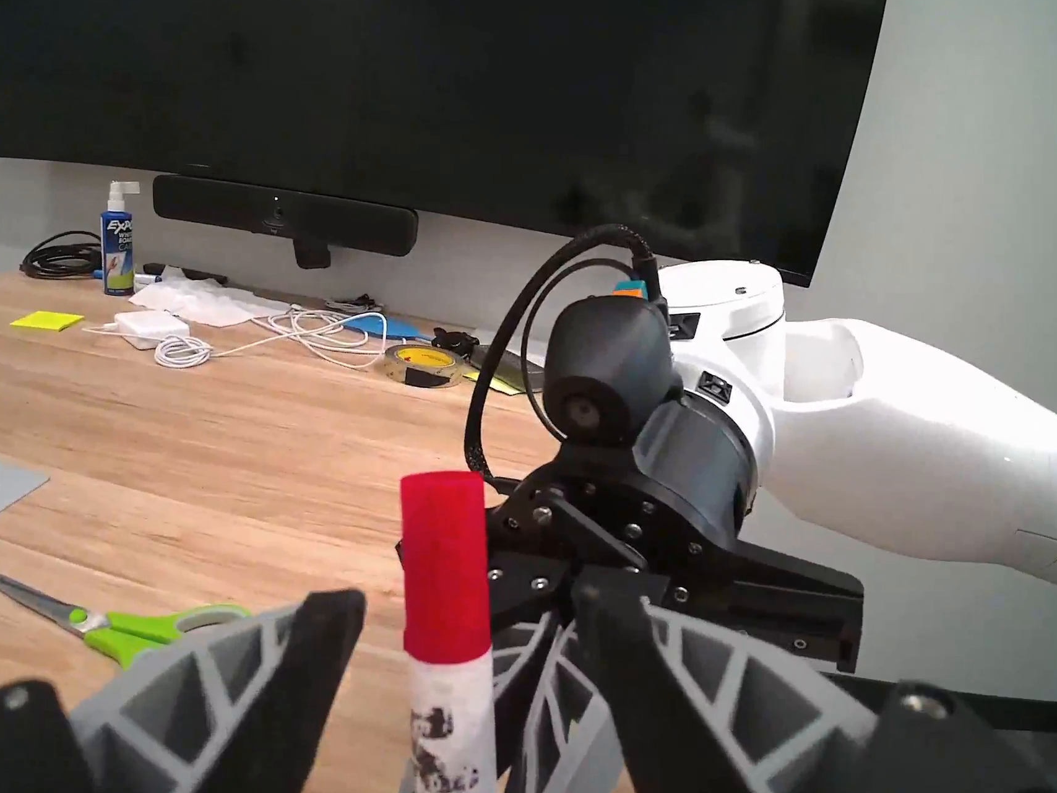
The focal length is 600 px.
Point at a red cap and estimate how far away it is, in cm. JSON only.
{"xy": [444, 571], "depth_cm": 10.7}
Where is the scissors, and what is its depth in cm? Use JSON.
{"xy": [119, 635], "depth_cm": 32.1}
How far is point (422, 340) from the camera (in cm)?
100.1
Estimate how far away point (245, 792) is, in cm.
7.3
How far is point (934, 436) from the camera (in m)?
0.237
